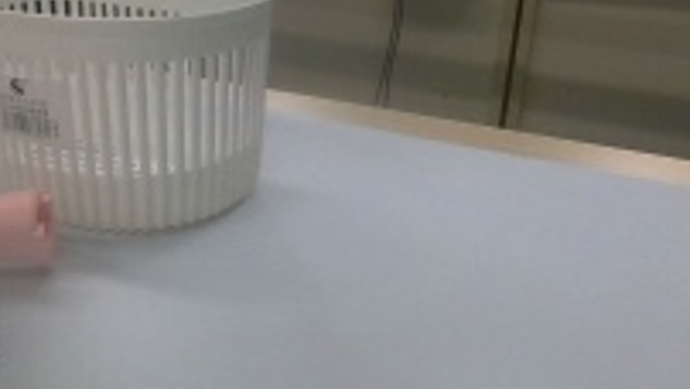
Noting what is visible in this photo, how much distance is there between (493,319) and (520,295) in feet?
0.074

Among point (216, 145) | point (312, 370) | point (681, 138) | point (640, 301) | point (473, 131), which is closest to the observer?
point (312, 370)

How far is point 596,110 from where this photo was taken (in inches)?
60.69

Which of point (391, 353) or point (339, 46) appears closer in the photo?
point (391, 353)

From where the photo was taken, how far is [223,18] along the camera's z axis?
305 mm

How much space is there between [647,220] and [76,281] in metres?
0.269

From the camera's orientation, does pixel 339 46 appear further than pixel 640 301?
Yes

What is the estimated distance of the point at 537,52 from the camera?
1528 mm

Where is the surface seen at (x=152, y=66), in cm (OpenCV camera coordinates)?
(-8.0, -5.3, 29.9)

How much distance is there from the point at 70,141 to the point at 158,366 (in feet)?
0.361

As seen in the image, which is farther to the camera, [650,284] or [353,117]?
[353,117]

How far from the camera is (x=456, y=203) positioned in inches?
15.12

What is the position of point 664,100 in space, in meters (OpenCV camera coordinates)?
(0.612, -0.183, 1.496)

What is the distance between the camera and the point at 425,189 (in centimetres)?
39.6

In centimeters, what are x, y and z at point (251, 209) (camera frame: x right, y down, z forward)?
(-4.7, 0.7, 36.2)

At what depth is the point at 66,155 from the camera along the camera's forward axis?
30.8 centimetres

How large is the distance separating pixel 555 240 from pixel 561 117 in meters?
1.273

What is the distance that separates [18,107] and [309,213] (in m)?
0.143

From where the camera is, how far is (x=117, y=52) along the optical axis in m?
0.289

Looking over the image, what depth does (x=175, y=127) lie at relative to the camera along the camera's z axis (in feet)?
1.032

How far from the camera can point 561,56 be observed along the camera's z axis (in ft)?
4.976

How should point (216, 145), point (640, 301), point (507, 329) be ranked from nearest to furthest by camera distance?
point (507, 329)
point (640, 301)
point (216, 145)

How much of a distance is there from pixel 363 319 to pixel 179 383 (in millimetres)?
76
